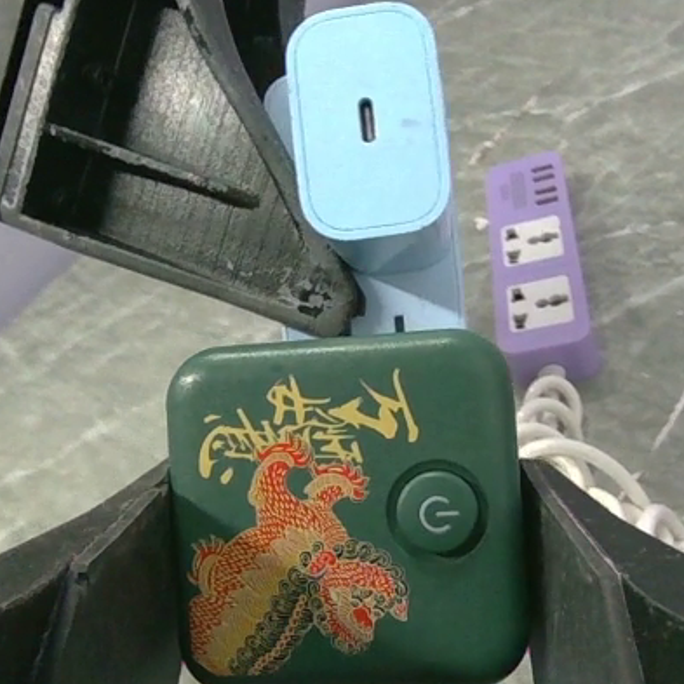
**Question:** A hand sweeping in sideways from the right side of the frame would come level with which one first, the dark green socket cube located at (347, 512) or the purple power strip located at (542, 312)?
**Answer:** the purple power strip

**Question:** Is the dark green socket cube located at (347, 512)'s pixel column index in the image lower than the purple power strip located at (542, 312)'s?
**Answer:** yes

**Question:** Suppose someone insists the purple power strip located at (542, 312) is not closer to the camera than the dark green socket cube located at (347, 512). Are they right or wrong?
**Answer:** right

